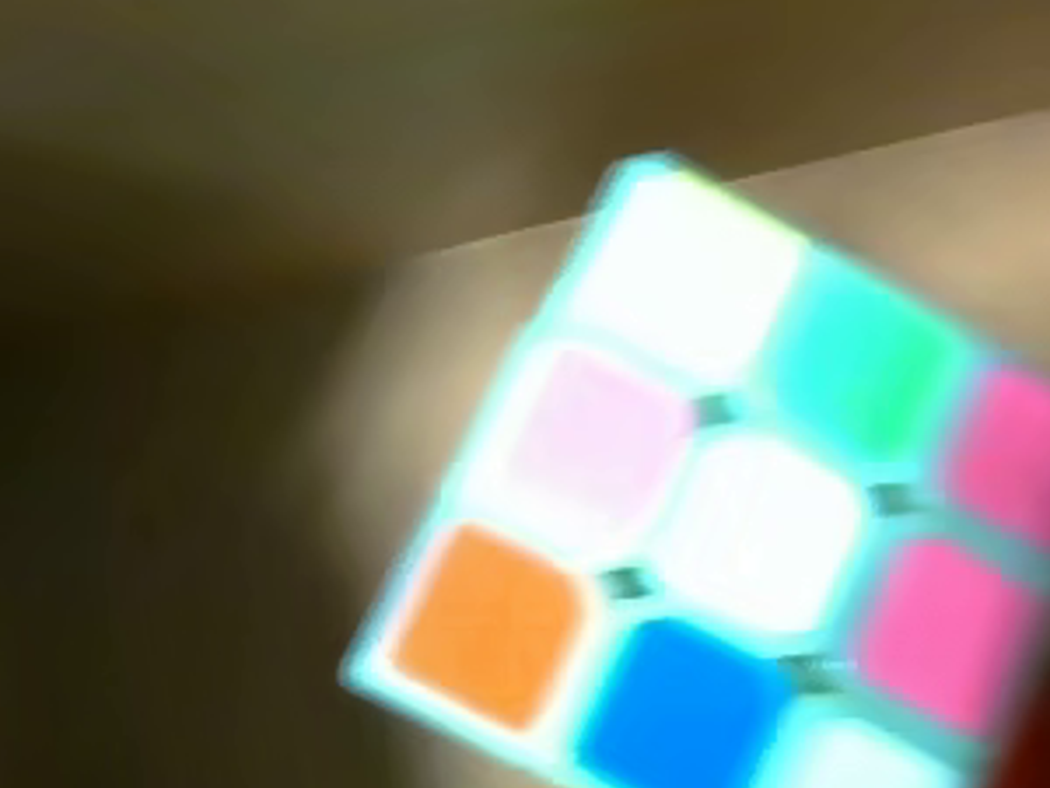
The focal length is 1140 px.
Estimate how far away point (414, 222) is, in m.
0.15
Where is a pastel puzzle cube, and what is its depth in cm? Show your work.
Position in the image: (729, 590)
Edge pixels: (485, 409), (1026, 680)
Size in the image = √((1026 − 485)² + (680 − 409)²) = 605 px
Physical size ≈ 5.6 cm
Distance from the camera = focal length × physical size / size in the image = 1140 × 5.6 / 605 = 10.6 cm
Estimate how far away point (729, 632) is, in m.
0.10
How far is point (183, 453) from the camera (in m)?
0.16
